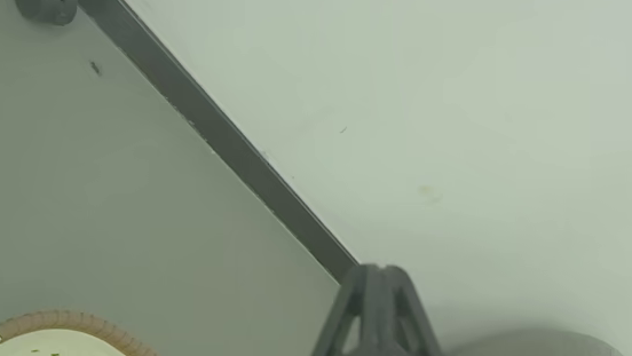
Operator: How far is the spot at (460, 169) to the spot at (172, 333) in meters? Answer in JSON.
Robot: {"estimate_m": 0.394}
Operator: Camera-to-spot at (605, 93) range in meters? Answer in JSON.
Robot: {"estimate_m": 0.582}
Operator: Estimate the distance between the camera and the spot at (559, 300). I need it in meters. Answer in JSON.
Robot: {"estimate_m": 0.738}
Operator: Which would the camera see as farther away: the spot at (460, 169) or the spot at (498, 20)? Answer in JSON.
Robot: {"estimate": "spot at (460, 169)"}
